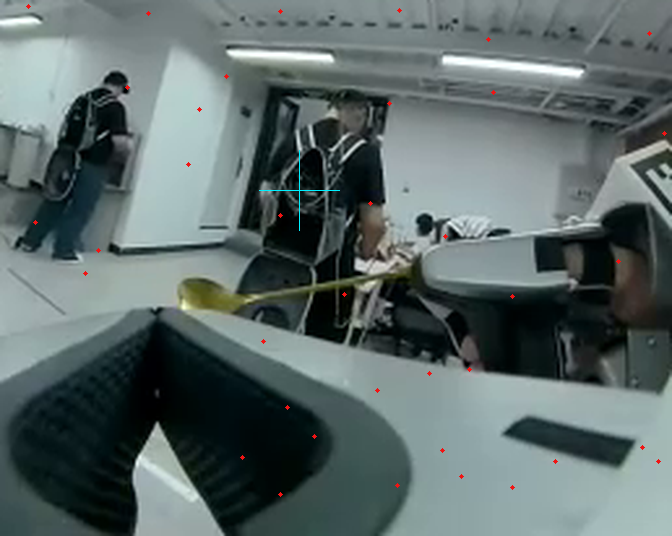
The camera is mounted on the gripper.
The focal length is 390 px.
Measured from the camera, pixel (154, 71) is 3.41 m away.
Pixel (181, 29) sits 3.42 m from the camera.
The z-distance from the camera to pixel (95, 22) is 3.41 m.
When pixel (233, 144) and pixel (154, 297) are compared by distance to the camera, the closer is pixel (154, 297).
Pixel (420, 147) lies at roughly 5.44 m from the camera.
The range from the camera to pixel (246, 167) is 5.66 m.
